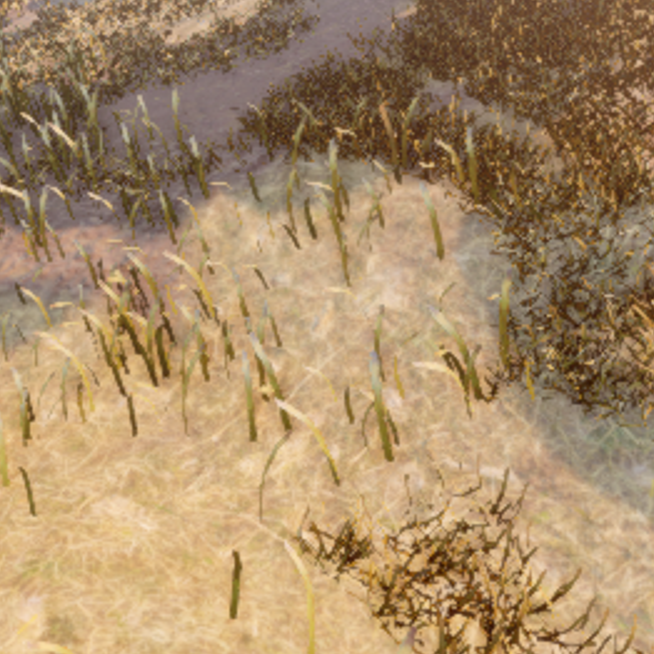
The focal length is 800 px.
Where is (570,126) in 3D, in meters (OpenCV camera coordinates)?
(2.99, -2.59, 10.37)

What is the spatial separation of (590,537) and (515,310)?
2.56 m

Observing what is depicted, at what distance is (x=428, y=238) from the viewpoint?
989cm

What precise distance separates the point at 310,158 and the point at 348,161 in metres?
0.53

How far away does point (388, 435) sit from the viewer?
309 inches

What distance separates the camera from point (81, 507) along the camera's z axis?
7.49 metres

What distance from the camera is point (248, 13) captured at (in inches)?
645

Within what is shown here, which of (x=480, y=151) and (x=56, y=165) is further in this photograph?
(x=56, y=165)

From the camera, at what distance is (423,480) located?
7.87 m

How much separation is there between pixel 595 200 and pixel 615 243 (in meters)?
0.49

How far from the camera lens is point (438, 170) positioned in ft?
34.8

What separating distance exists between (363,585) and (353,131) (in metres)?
6.09

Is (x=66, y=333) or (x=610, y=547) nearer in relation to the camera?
(x=610, y=547)

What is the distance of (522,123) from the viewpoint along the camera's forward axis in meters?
11.3

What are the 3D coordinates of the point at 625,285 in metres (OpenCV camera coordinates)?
(2.87, -0.50, 8.54)

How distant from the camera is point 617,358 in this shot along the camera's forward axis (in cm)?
823

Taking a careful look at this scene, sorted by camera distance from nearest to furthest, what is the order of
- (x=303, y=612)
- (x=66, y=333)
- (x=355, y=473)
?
1. (x=303, y=612)
2. (x=355, y=473)
3. (x=66, y=333)

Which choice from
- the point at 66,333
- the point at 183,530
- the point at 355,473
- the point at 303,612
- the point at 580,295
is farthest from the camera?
the point at 66,333

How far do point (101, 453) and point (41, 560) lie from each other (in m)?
1.81

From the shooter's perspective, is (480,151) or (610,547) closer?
(610,547)

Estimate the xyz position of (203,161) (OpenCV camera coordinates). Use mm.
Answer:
(-1813, -2430, 11253)

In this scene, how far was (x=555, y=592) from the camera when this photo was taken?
6.70m

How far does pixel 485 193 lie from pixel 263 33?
24.9 feet
